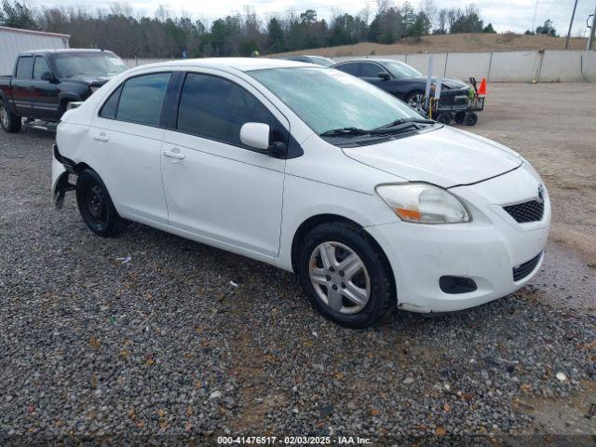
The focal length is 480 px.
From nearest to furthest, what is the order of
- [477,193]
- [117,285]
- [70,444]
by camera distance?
[70,444], [477,193], [117,285]

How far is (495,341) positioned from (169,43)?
7261 centimetres

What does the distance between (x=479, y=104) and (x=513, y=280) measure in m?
11.3

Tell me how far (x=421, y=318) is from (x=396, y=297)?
1.59 ft

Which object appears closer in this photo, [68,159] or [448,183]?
[448,183]

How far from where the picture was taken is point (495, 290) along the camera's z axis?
2910 mm

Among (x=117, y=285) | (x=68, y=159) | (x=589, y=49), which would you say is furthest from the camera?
(x=589, y=49)

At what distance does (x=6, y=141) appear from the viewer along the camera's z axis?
1138 centimetres

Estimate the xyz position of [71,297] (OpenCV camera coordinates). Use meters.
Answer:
(-1.78, 0.58, 3.77)

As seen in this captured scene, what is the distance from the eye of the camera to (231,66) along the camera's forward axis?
12.5 feet

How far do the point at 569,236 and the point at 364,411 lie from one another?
11.1ft

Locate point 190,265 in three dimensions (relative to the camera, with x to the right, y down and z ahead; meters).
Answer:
(-0.96, 0.38, 4.29)

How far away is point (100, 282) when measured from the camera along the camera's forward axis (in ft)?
13.2

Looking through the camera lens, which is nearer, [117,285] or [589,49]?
[117,285]

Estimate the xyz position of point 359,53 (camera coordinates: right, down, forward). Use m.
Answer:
(8.26, -22.66, 64.12)

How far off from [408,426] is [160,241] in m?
3.21

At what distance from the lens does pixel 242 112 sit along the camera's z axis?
358cm

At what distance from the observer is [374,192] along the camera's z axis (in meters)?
2.89

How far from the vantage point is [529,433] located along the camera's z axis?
7.83ft

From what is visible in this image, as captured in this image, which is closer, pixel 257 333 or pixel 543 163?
pixel 257 333

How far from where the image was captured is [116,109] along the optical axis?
4504mm

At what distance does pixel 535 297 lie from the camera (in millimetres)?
3602

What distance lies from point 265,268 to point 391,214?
1.69 m
